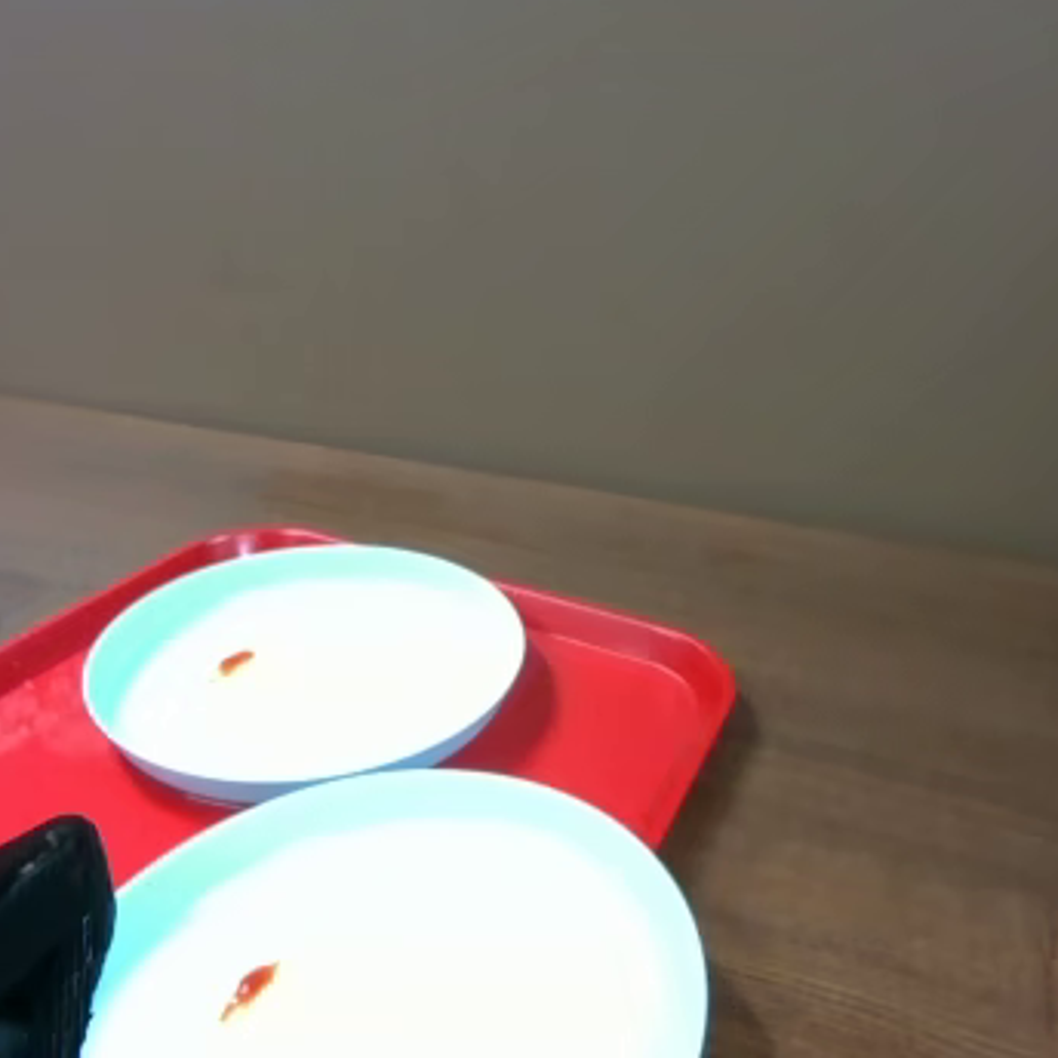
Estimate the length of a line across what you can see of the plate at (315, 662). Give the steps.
True span ≈ 17.8 cm
Opposite edges: (91, 712), (522, 622)
Span in pixels = √((522 − 91)² + (712 − 622)²) = 440 px
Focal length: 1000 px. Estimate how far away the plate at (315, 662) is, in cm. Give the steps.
Distance from the camera = focal length × true span / span in pixels = 1000 × 17.8 / 440 = 40.5 cm
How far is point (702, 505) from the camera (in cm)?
65.1
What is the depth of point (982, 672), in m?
0.476
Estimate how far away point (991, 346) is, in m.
0.565
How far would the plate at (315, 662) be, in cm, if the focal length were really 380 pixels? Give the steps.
Distance from the camera = focal length × true span / span in pixels = 380 × 17.8 / 440 = 15.4 cm
